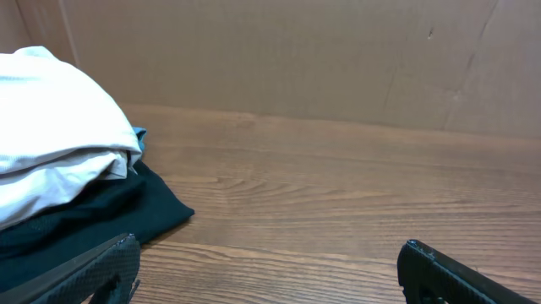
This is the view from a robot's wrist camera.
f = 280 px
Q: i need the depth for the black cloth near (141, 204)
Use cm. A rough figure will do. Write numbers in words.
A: Thirty centimetres.
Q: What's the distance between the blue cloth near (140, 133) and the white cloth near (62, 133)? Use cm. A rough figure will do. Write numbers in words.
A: Nineteen centimetres.
